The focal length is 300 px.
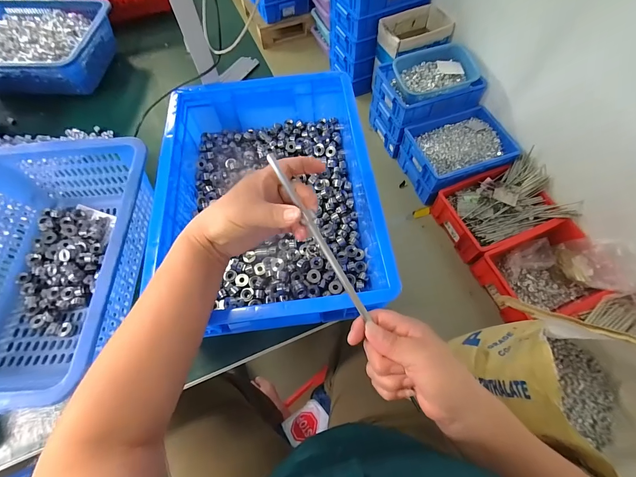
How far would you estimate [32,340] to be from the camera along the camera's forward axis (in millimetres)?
438

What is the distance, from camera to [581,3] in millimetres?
1038

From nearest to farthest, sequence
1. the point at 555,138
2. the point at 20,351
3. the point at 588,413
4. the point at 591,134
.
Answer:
the point at 20,351
the point at 588,413
the point at 591,134
the point at 555,138

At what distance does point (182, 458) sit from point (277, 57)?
2.439 metres

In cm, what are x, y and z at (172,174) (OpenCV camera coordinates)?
(-21.7, -9.6, 44.5)

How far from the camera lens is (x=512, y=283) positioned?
4.137ft

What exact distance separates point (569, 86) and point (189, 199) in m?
1.449

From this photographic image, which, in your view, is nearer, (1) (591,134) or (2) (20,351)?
(2) (20,351)

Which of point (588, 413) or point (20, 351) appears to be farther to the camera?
point (588, 413)

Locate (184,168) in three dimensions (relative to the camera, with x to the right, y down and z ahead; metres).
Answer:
(-0.222, -0.117, 0.496)

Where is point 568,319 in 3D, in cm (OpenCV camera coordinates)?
(46.7, 15.1, 55.7)

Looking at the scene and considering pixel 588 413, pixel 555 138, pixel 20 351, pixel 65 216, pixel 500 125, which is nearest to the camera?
pixel 20 351

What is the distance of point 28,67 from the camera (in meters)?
0.605

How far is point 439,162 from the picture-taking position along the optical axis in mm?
1337

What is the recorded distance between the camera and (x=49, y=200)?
0.528 m

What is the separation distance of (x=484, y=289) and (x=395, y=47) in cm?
119.4

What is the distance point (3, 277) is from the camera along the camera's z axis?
1.501 ft

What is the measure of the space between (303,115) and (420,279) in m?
1.008

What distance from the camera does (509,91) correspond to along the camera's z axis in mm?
1436

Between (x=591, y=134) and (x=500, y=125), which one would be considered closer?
(x=591, y=134)

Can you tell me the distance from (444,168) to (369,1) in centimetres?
86.1

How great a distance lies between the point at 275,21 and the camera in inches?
76.38

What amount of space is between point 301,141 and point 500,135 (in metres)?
1.288
